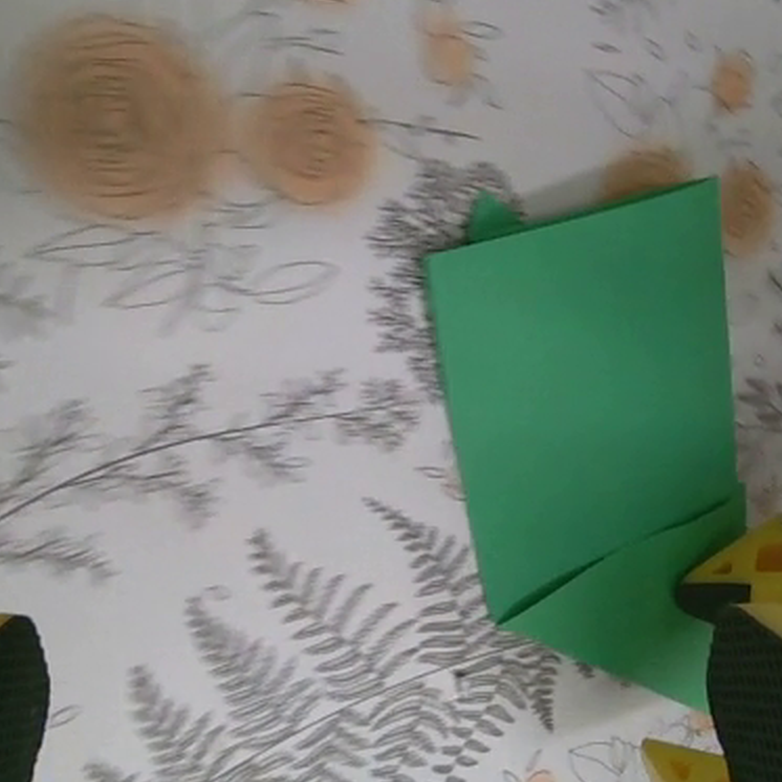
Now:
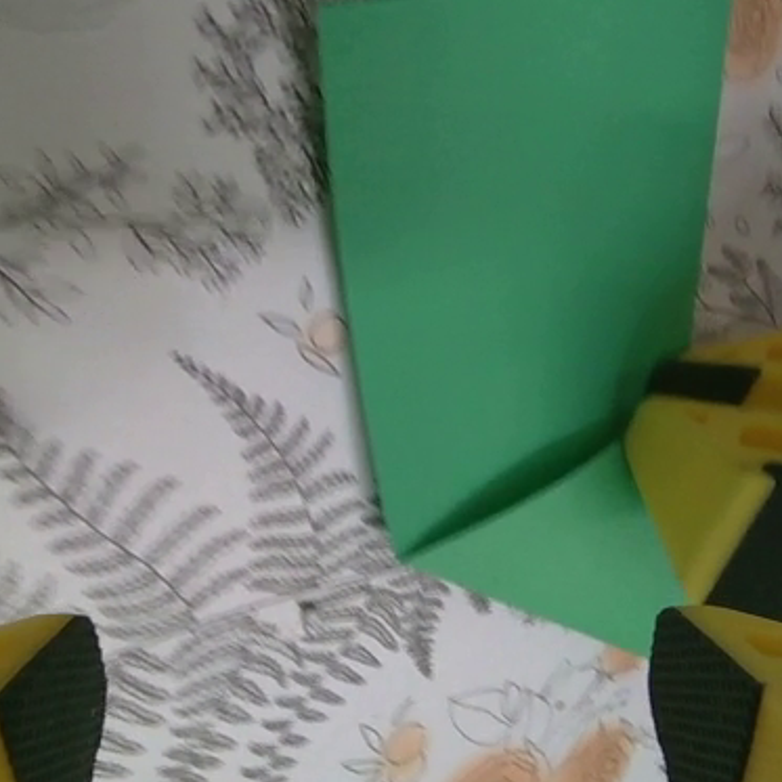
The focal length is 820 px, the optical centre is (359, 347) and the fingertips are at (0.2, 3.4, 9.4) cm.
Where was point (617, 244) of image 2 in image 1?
[661, 388]
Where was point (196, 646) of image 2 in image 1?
[385, 706]
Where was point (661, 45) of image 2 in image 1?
[675, 248]
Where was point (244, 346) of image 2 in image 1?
[409, 489]
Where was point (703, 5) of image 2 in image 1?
[697, 212]
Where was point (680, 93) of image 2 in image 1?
[691, 275]
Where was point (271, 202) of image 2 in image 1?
[421, 391]
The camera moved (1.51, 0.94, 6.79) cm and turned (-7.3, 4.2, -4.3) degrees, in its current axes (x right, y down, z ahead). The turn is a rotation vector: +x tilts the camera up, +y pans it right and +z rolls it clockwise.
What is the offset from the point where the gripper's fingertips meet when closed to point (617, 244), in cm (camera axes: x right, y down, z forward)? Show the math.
In image 1: (661, 388)
Lens distortion: small
With the camera's turn undone = (661, 388) rotated by (7.3, -4.2, 4.3) degrees = (594, 304)
Parallax in y = 304 − 244 = 60 px
Pixels from centre = 304 − 347 = -43 px
Depth = (focal length × move down − pixels from centre × move ahead) / parallax = (820 × 0.94 − (-43) × 6.79) / 60 = (770.8 − (-291.97)) / 60 = 1062.77 / 60 = 17.7 cm
Right of the camera = (x − centre x) × depth / focal length = (617 − 359) × 17.7 / 820 = 5.6 cm
Down from the camera = (y − centre y) × depth / focal length = (244 − 347) × 17.7 / 820 = -2.2 cm
From the fingertips = (right, down, depth) − fingertips = (5.6, -2.2, 17.7) − (0.2, 3.4, 9.4) = (5.4, -5.6, 8.3) cm
If I closed now, would that point be between the fingertips? no
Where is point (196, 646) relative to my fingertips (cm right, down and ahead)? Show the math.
In image 1: (385, 706)
Lens distortion: small
With the camera's turn undone = (385, 706) rotated by (7.3, -4.2, 4.3) degrees = (303, 587)
Parallax in x = 303 − 196 = 107 px
Pixels from centre = 303 − 359 = -56 px
Depth = (focal length × move right − pixels from centre × move ahead) / parallax = (820 × 1.51 − (-56) × 6.79) / 107 = (1238.2 − (-380.24)) / 107 = 1618.44 / 107 = 15.1 cm
Right of the camera = (x − centre x) × depth / focal length = (196 − 359) × 15.1 / 820 = -3.0 cm
Down from the camera = (y − centre y) × depth / focal length = (646 − 347) × 15.1 / 820 = 5.5 cm
From the fingertips = (right, down, depth) − fingertips = (-3.0, 5.5, 15.1) − (0.2, 3.4, 9.4) = (-3.2, 2.1, 5.7) cm
If I closed now, would that point be between the fingertips? no
